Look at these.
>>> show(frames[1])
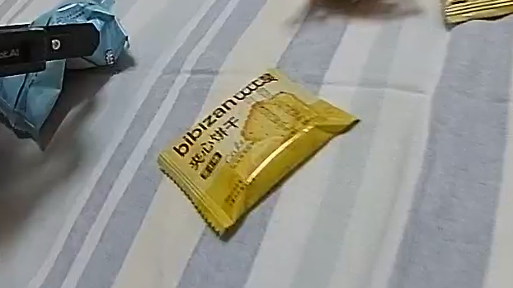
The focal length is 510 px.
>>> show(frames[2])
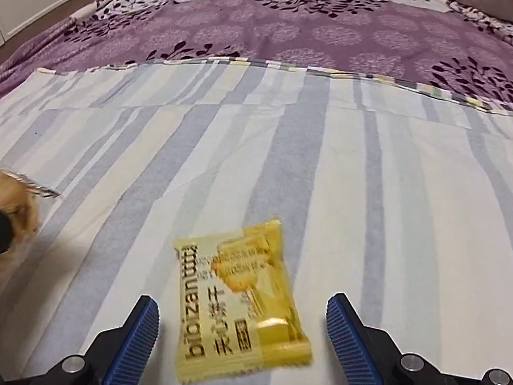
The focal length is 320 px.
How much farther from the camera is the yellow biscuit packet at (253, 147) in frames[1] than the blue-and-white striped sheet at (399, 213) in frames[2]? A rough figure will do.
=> 5 cm
